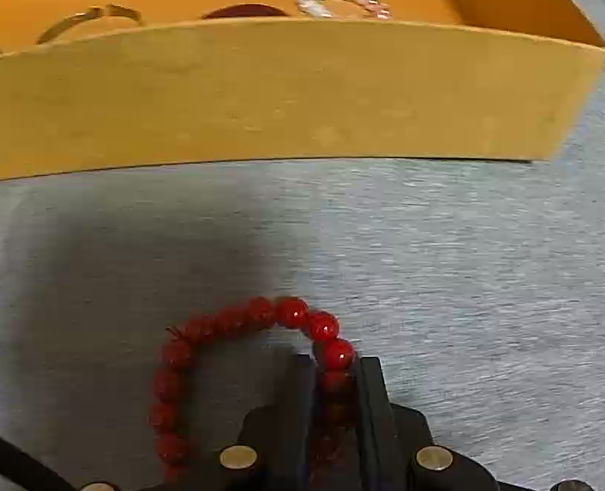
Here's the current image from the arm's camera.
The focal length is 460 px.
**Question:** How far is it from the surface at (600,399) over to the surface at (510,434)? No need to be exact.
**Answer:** 4 cm

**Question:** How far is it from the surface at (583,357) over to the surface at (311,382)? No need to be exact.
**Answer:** 10 cm

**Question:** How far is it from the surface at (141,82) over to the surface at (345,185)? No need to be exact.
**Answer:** 8 cm

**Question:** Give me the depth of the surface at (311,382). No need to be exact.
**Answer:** 10 cm

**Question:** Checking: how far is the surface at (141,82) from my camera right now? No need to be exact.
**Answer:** 13 cm

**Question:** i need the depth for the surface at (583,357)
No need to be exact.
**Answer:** 13 cm

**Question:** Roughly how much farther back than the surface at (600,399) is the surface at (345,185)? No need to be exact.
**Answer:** 4 cm

